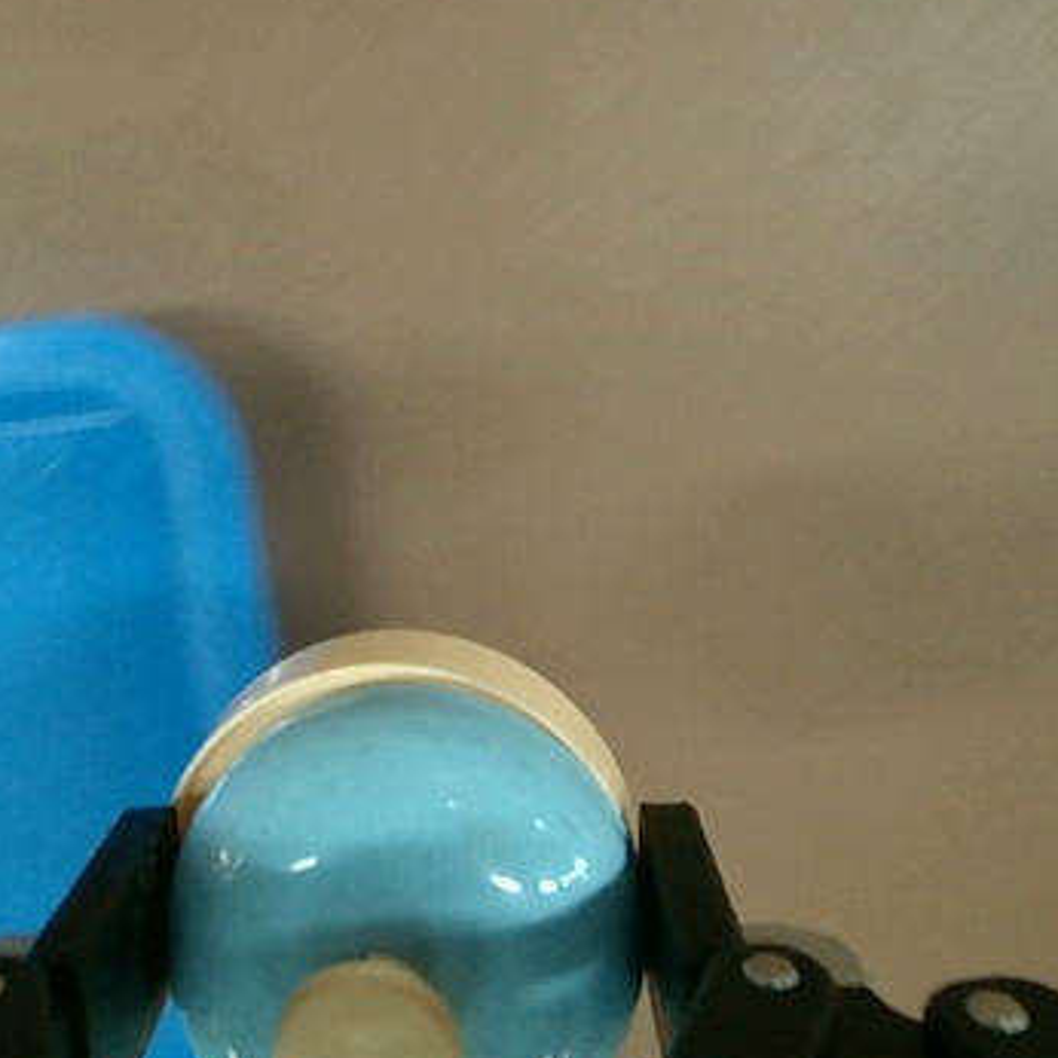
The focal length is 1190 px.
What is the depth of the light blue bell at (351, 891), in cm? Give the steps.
True size ≈ 5.5 cm
Endpoints: (172, 891), (637, 891)
Size in pixels = 637 - 172 = 465 px
Depth = focal length * true size / size in pixels = 1190 * 5.5 / 465 = 14.1 cm
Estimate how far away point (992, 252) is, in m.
0.27
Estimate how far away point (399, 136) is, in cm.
27.2
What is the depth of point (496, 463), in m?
0.28
